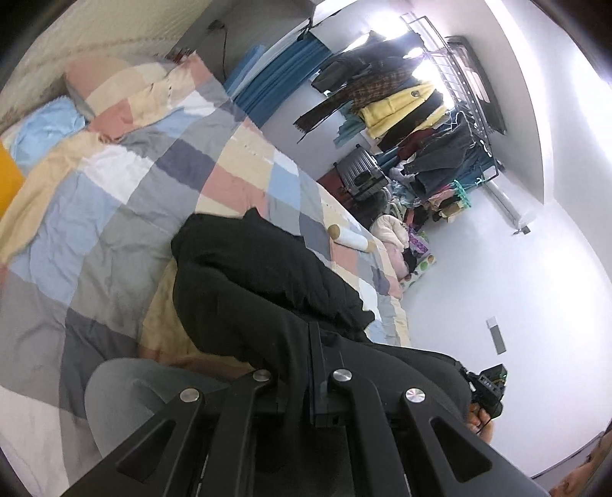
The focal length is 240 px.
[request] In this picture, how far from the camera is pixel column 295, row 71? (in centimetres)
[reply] 166.9 cm
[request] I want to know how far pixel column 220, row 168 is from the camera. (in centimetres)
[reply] 69.6 cm
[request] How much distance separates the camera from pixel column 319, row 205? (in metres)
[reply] 1.143 m
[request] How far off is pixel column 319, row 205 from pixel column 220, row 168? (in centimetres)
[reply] 56.9 cm
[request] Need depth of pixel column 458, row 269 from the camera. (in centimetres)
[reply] 201.2 cm
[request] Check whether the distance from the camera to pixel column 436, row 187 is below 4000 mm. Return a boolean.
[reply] true
